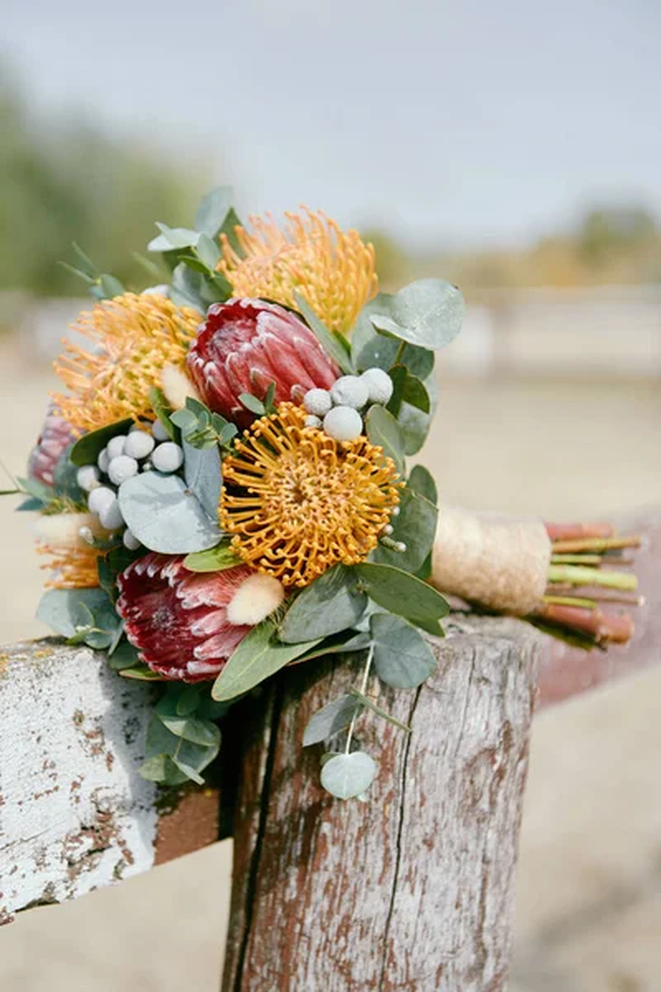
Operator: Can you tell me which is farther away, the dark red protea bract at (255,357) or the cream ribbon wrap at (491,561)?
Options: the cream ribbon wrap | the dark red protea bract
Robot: the cream ribbon wrap
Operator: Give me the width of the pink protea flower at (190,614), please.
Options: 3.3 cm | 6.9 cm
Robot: 6.9 cm
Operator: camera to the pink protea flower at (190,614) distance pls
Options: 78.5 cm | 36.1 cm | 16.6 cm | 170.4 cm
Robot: 78.5 cm
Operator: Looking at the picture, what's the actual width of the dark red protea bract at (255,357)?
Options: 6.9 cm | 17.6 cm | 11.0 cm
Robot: 6.9 cm
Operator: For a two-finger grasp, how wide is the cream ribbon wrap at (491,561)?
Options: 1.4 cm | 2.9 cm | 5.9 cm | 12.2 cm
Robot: 5.9 cm
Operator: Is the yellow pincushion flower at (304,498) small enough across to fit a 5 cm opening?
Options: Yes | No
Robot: No
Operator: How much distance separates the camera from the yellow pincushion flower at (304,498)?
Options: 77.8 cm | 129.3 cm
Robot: 77.8 cm
